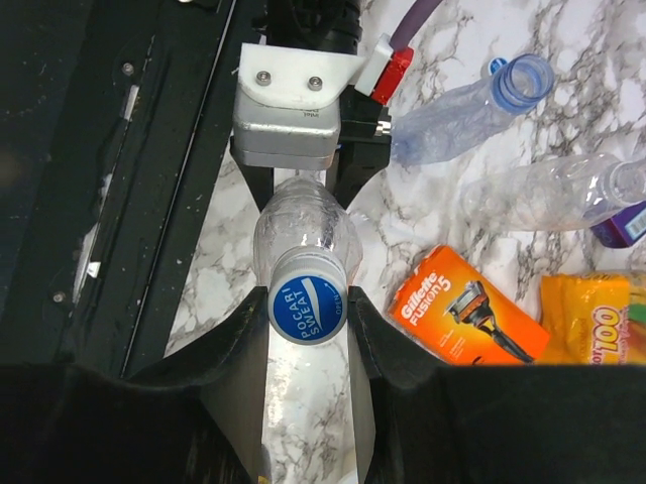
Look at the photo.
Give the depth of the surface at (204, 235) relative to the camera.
41.7 centimeters.
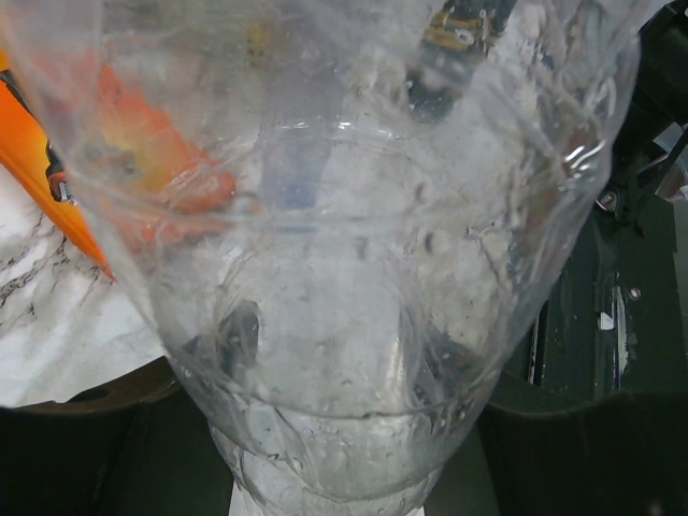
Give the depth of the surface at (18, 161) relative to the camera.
26.7 centimeters.
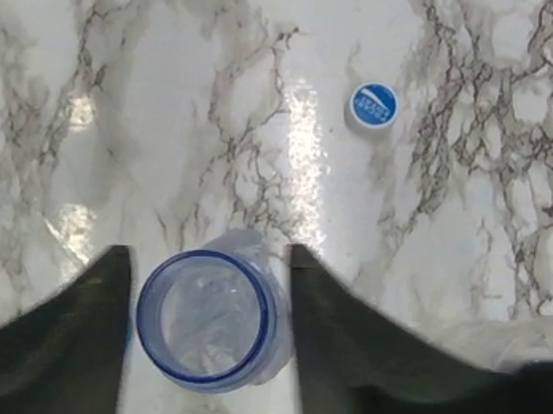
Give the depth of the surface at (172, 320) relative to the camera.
13.8 centimeters.
